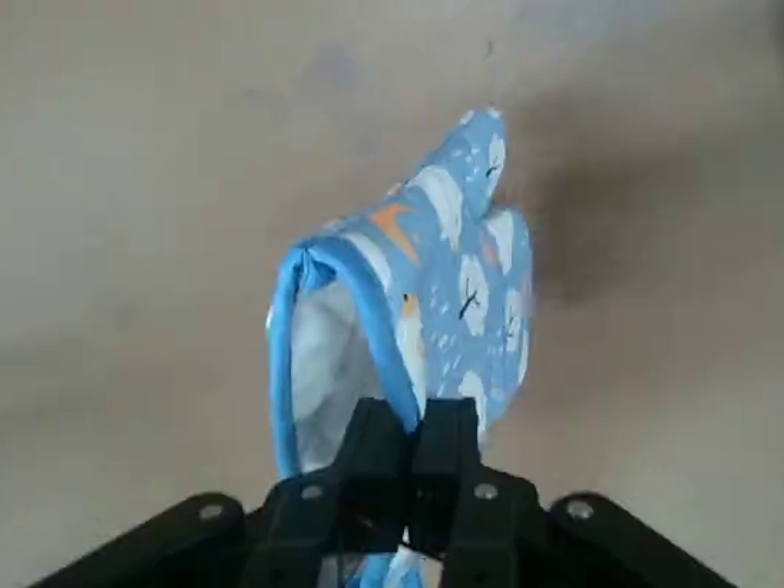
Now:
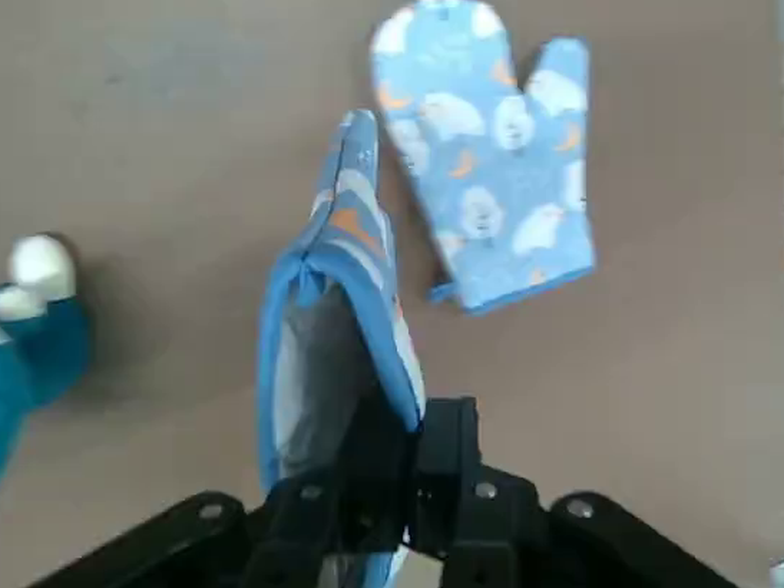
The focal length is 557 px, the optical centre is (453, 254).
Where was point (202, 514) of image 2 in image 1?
on the gripper
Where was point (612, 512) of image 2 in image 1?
on the gripper
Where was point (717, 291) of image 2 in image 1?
out of view
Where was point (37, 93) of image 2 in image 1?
[456, 36]
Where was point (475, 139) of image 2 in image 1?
out of view
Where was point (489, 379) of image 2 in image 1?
out of view
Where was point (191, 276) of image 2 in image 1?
[565, 217]
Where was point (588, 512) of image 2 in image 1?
on the gripper
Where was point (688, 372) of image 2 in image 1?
out of view
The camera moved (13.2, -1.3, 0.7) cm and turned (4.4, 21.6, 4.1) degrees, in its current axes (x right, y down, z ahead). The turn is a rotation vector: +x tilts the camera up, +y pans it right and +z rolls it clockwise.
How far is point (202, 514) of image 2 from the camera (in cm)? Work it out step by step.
Same point in image 1: it moves with the camera, so can't triangulate
Estimated depth ≈ 9.5 cm
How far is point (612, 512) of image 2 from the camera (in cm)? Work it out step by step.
Same point in image 1: it moves with the camera, so can't triangulate
Estimated depth ≈ 9.7 cm
